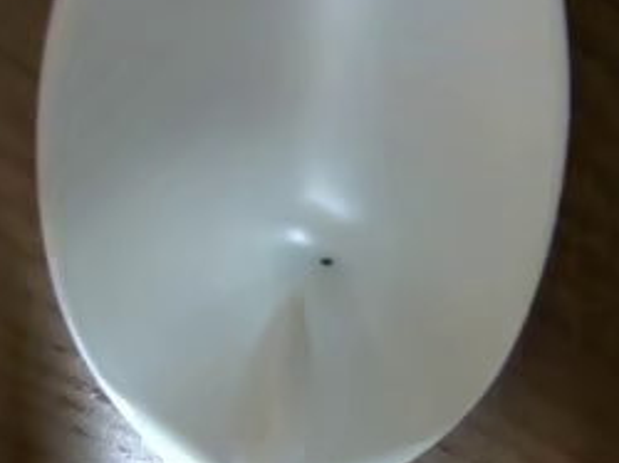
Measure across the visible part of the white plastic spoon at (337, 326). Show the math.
Physical span ≈ 4.3 cm
Edge pixels: (68, 326), (521, 326)
Span in pixels = 521 - 68 = 453 px
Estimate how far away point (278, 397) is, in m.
0.082
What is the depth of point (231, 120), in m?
0.066
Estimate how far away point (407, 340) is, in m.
0.077
